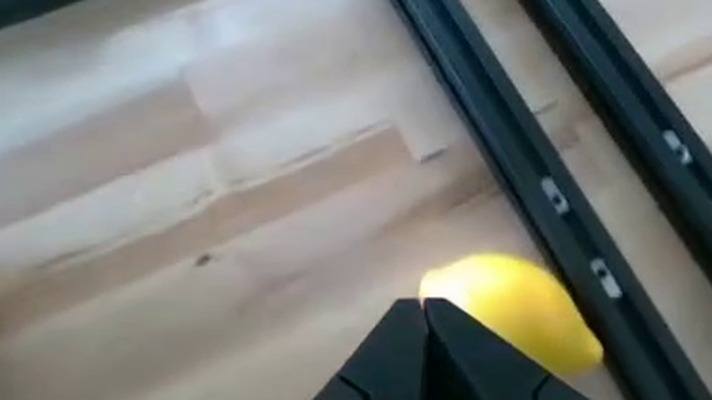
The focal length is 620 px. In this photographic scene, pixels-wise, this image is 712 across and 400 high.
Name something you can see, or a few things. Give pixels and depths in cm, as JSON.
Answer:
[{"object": "lemon", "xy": [513, 309], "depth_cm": 20.2}, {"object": "black rail", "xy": [570, 200], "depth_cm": 22.9}]

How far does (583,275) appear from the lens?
0.220 meters

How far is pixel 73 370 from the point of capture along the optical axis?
8.99 inches

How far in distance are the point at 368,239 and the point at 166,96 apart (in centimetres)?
11.0

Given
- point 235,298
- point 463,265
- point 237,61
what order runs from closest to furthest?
point 463,265 < point 235,298 < point 237,61

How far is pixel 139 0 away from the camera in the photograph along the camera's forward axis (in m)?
0.292

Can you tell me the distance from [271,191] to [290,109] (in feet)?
0.127

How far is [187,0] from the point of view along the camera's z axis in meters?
0.292

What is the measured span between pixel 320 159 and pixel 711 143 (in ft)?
0.540

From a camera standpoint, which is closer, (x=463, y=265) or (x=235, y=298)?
(x=463, y=265)

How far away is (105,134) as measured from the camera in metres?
0.265

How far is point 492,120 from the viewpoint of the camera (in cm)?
24.5

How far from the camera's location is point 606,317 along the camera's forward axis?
0.709 feet

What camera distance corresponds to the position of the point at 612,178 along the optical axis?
252 millimetres

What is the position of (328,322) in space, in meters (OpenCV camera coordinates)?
(-0.010, 0.047, 0.234)

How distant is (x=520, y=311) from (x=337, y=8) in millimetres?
165

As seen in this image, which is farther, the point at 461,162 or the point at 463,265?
the point at 461,162

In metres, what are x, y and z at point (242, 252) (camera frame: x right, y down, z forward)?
(-0.044, 0.021, 0.244)
